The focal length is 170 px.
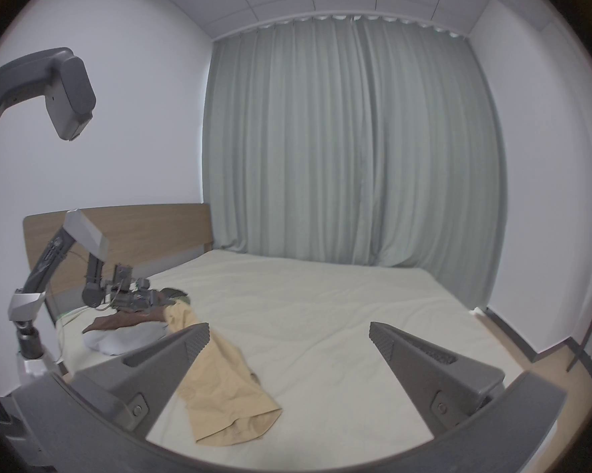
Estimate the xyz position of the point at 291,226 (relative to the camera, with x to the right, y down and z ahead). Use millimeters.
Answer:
(-37, -85, 1491)

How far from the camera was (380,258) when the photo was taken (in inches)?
52.43

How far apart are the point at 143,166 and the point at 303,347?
150.7cm

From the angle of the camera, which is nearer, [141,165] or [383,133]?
[141,165]

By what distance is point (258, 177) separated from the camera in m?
1.482

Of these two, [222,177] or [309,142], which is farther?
[222,177]

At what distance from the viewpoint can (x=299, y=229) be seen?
1469mm

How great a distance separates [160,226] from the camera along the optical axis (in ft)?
3.488

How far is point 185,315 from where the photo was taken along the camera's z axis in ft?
1.444

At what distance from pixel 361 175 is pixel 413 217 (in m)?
0.523

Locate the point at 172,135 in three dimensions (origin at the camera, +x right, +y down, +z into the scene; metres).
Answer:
(-1.047, -0.868, 1.141)

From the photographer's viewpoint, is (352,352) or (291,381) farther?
(352,352)

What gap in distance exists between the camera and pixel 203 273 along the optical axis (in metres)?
1.067

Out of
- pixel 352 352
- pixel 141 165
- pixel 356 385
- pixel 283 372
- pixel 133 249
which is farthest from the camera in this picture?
pixel 141 165

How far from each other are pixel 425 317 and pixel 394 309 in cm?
15.4

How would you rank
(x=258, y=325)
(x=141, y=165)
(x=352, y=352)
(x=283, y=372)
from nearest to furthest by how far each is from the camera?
(x=283, y=372) → (x=352, y=352) → (x=258, y=325) → (x=141, y=165)

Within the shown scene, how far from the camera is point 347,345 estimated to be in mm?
525

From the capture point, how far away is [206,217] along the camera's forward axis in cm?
156.2

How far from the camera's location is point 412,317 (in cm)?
66.1

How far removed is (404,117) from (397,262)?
1.150 metres

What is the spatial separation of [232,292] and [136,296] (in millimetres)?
542

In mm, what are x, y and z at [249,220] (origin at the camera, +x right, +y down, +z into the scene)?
(-423, -145, 1546)

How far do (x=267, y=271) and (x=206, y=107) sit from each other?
1.728 meters
